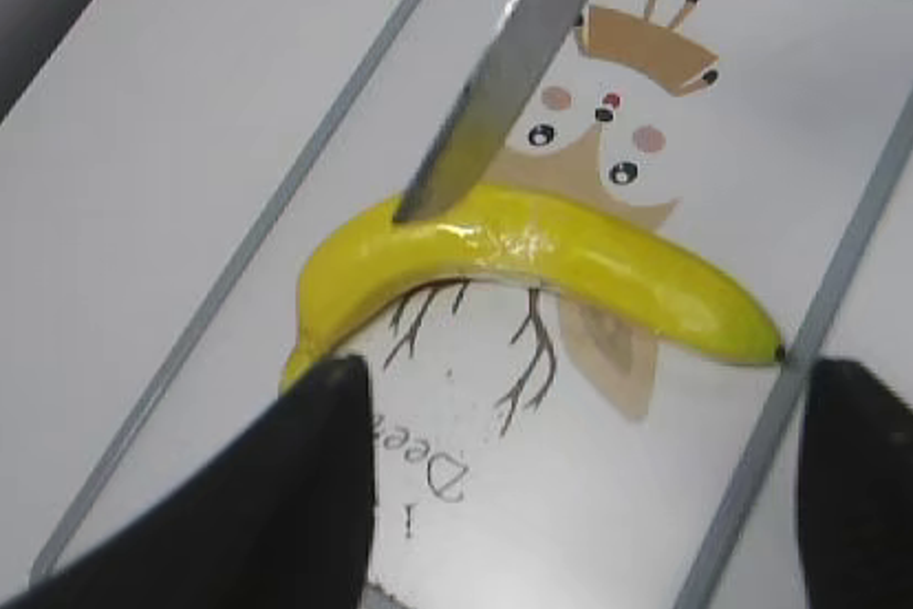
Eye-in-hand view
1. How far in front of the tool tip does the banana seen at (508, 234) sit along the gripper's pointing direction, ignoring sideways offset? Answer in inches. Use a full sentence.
Along where the gripper points, the separation between its tips and the banana seen at (508, 234) is 9.7 inches.
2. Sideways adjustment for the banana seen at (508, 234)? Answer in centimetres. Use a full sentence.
The lateral move that lines the hand up with the banana seen at (508, 234) is 2.4 centimetres left.
